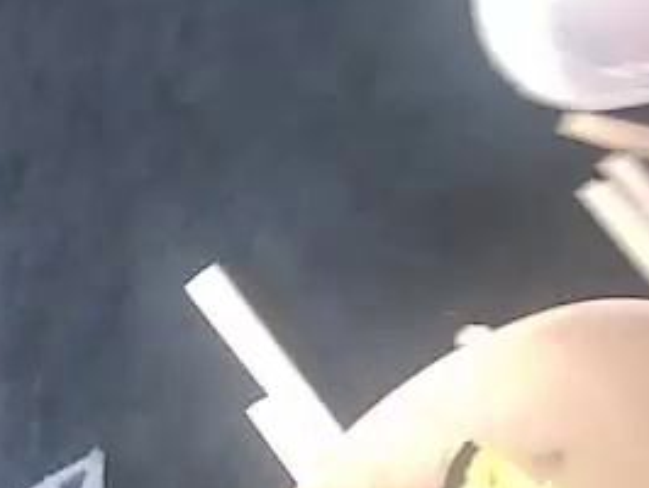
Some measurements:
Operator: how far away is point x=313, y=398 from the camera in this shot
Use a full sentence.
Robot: The estimated depth of point x=313, y=398 from the camera is 0.198 m.
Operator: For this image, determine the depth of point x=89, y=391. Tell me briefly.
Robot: The camera is separated from point x=89, y=391 by 0.197 m.
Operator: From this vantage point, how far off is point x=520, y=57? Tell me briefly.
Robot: The camera depth at point x=520, y=57 is 0.192 m.
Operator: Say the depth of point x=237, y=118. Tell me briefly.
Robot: By my estimate, point x=237, y=118 is 0.192 m from the camera.
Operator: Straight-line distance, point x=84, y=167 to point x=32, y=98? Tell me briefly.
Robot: The estimated distance from point x=32, y=98 to point x=84, y=167 is 0.015 m.
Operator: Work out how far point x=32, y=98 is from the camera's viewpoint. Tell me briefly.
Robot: Looking through the camera, point x=32, y=98 is about 0.192 m away.
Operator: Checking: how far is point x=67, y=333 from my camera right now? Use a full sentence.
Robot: Seen from the camera, point x=67, y=333 lies at a depth of 0.196 m.
